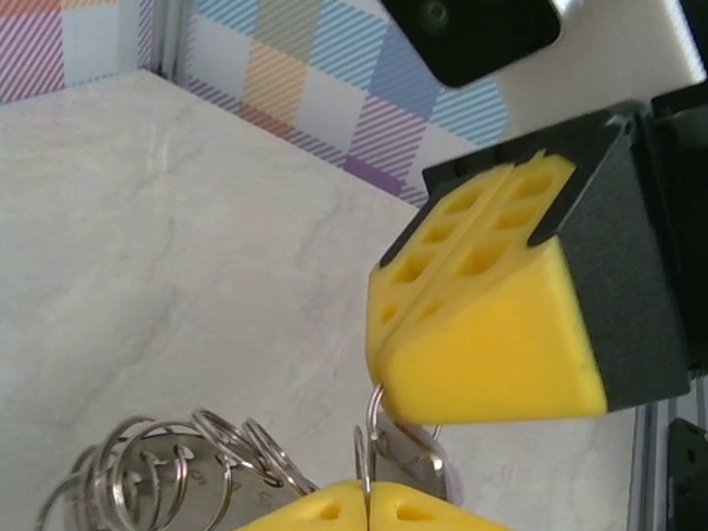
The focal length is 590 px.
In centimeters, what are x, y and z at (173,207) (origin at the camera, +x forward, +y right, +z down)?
(57.0, -17.4, -5.6)

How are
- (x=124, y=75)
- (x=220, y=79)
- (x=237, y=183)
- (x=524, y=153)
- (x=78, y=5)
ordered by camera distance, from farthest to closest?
(x=220, y=79) → (x=124, y=75) → (x=78, y=5) → (x=237, y=183) → (x=524, y=153)

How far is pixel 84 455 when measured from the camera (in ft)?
1.115

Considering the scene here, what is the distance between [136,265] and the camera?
48.9cm

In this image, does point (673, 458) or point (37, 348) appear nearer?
point (37, 348)

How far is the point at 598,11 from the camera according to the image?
145mm

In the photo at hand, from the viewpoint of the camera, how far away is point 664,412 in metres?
0.533

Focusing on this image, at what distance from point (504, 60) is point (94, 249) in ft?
1.406

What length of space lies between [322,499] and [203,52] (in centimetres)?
84.3

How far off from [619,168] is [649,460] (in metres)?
0.450

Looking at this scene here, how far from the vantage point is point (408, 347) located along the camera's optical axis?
105 mm

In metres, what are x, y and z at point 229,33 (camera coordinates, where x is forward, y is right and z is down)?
(0.800, -0.166, -0.311)

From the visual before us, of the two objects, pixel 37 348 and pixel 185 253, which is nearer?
pixel 37 348

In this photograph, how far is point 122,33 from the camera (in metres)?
0.764

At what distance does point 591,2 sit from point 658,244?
6.4cm

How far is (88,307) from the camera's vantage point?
0.439m

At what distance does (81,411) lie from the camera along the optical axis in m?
0.369

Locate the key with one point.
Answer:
(436, 470)
